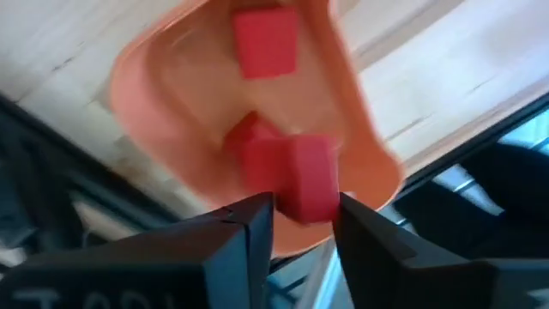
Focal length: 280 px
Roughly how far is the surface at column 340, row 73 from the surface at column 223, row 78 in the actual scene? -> Approx. 75 millimeters.
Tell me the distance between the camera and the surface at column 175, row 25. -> Approx. 149 millimeters.
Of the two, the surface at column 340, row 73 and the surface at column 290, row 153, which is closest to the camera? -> The surface at column 290, row 153.
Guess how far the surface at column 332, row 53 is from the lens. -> Approx. 170 millimeters.
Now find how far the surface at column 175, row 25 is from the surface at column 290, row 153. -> Approx. 106 millimeters.
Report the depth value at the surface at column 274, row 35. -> Approx. 147 millimeters.
